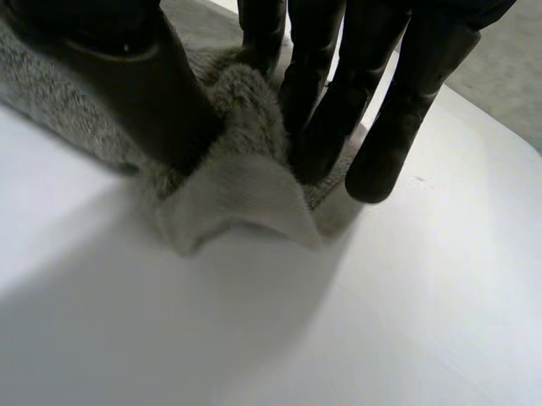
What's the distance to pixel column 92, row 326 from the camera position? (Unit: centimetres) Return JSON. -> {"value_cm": 9.9}
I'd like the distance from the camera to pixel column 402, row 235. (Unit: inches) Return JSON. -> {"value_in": 7.6}
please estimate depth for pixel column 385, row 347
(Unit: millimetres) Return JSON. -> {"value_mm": 139}
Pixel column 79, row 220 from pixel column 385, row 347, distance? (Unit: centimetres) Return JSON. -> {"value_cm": 13.0}
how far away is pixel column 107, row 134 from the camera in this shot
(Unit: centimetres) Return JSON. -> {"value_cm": 12.2}
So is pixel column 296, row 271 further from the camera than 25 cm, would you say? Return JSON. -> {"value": false}
